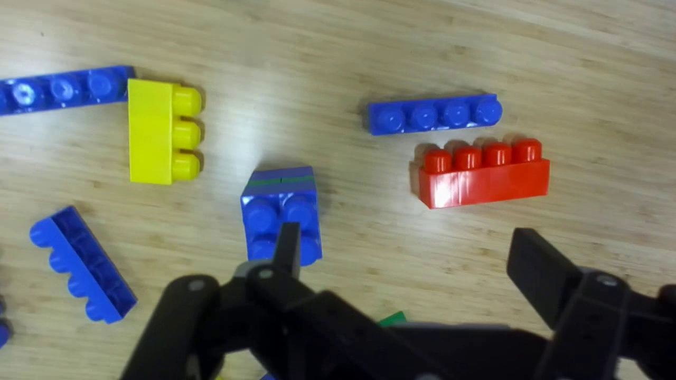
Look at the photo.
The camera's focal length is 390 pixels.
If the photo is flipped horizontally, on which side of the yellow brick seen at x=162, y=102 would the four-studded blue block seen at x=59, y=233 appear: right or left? right
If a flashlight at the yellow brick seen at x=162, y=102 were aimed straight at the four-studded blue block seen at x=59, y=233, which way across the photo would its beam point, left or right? left
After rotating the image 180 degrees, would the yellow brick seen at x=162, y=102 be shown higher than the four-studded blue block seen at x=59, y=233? no
